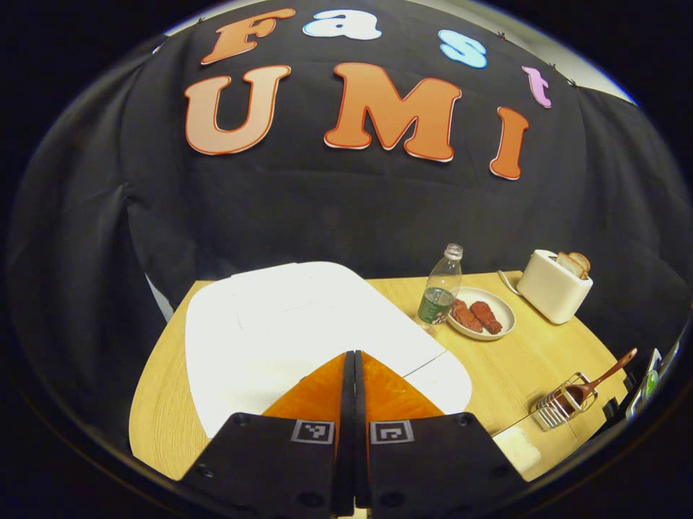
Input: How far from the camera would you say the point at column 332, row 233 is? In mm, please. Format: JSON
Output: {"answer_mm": 643}
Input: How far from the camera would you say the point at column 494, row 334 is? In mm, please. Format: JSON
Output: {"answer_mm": 413}
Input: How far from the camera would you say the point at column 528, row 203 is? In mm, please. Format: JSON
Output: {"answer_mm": 639}
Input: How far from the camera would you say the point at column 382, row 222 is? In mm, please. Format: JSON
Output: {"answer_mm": 637}
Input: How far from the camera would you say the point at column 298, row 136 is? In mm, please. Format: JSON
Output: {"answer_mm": 488}
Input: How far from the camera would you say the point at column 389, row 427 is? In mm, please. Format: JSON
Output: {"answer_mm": 60}
